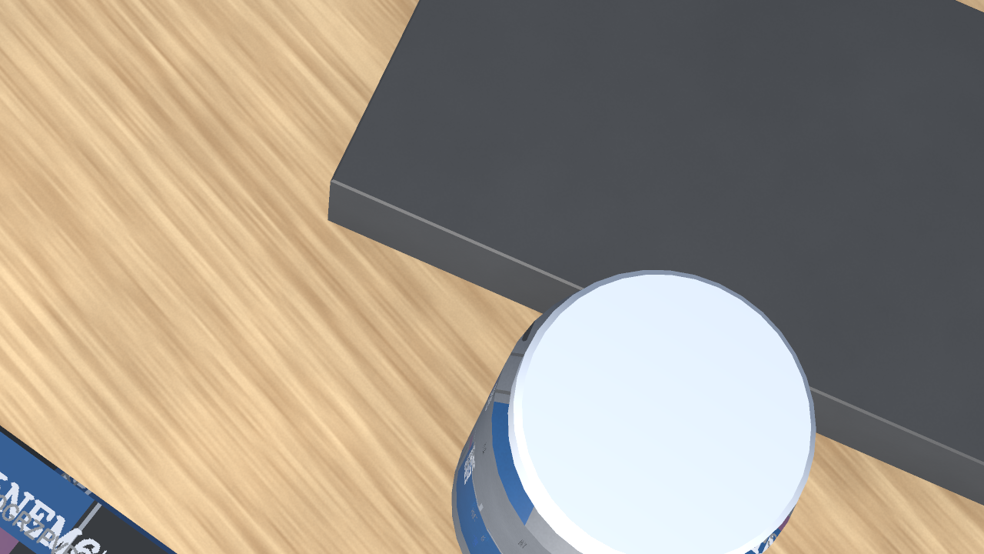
### I need to know: is the jar @ x=639, y=428 over 300 millimetres from the camera?
yes

### closer to camera: the spot at pixel x=742, y=501 or the spot at pixel x=429, y=171?
the spot at pixel x=742, y=501

### What's the camera's distance to the spot at pixel x=482, y=232? Spell it out.
five hundred thirty-five millimetres

### How far is the spot at pixel x=579, y=198 from me, looking through this camera? Spell it out.
five hundred forty-four millimetres

### How far into the scene is the spot at pixel x=483, y=168, counting from the camera? Spell it out.
five hundred forty-three millimetres

### In this image, is the spot at pixel x=540, y=501 over 600 millimetres away from the camera?
no

### What depth does the camera see the spot at pixel x=558, y=277 at? Spell it out.
five hundred thirty-four millimetres

